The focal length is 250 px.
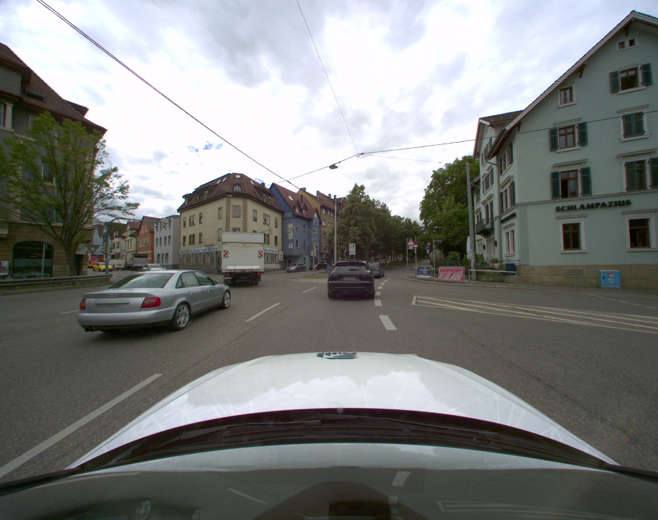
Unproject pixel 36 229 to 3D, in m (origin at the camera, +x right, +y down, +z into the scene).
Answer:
(-23.58, -2.28, 19.52)

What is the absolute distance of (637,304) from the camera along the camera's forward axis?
954 cm

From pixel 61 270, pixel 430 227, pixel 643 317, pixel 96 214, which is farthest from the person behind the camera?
pixel 430 227

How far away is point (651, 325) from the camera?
6.04m

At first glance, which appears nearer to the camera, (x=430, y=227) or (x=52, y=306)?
(x=52, y=306)

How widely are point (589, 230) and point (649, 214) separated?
9.14 feet

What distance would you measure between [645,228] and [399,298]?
17151 mm

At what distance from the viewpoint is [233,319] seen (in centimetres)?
672

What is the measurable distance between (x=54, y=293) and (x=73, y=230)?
21.1 feet

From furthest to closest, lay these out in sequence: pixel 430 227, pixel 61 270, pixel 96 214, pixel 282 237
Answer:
pixel 282 237 > pixel 430 227 > pixel 61 270 > pixel 96 214

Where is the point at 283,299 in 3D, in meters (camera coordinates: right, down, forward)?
(-2.04, 1.69, 10.14)

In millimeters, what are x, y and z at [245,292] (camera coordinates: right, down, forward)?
(-4651, 1788, 12989)

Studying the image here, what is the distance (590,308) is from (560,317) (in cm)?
307

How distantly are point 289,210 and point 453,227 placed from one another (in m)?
28.3

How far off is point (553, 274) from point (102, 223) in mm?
30837

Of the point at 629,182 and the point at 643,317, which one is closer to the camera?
the point at 643,317

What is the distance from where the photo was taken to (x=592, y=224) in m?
15.9

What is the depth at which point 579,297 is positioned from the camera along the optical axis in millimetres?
11376

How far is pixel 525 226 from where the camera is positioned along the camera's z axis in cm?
1735

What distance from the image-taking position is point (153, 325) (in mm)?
4743

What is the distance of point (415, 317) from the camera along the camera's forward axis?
6.81 m

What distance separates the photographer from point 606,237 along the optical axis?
15.6 m

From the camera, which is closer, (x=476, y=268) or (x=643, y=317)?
(x=643, y=317)
